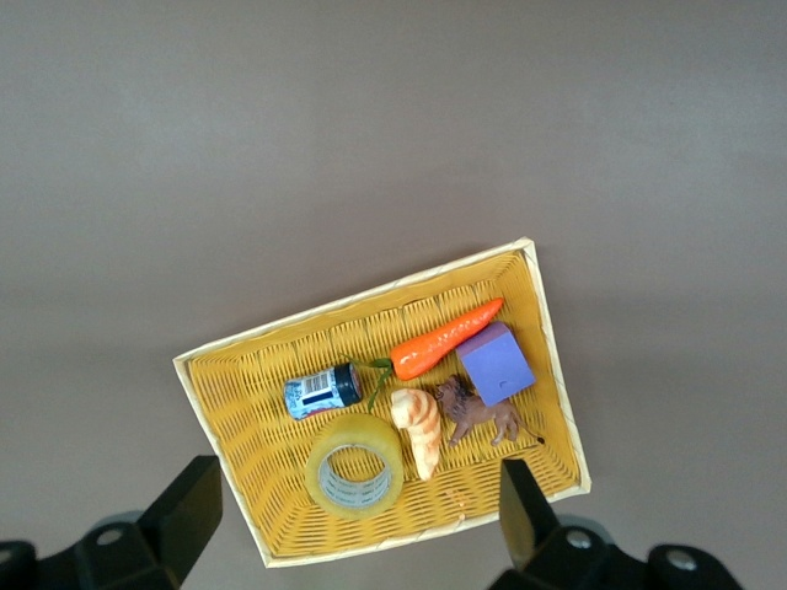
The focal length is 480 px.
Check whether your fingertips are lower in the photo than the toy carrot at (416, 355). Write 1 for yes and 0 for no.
1.

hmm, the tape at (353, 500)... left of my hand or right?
Left.

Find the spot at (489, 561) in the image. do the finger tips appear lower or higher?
Higher.

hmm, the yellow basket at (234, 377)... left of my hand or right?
Left.

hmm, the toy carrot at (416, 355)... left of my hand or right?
Right.

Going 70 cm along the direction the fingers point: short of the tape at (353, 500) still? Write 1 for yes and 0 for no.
0

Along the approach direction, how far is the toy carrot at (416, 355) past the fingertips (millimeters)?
Around 351 mm.

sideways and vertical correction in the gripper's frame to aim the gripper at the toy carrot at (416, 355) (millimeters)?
Right 35 mm / down 45 mm.

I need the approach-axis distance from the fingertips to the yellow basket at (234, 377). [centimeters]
Around 38.6 cm.

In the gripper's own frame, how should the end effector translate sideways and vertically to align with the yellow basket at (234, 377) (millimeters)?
Left 175 mm / down 80 mm.

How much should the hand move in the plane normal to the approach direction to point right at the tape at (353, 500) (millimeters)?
Left 36 mm / down 223 mm.

